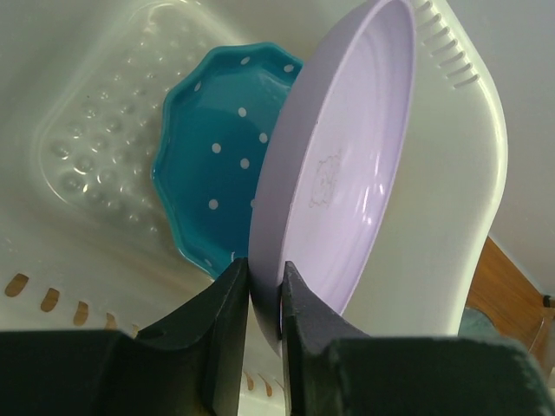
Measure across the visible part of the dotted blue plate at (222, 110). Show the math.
Actual size ≈ 15.3 cm
Edges: (183, 255), (244, 46)
Apparent size = sqrt((244 - 183)^2 + (255 - 46)^2) = 218 px
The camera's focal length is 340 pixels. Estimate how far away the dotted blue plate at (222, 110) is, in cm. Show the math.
Depth = focal length * actual size / apparent size = 340 * 15.3 / 218 = 23.9 cm
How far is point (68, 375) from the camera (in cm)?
3.1
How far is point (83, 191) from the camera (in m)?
0.25
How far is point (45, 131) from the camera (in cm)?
23.7
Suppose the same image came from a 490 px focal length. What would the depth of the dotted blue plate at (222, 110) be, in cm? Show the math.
Depth = focal length * actual size / apparent size = 490 * 15.3 / 218 = 34.4 cm
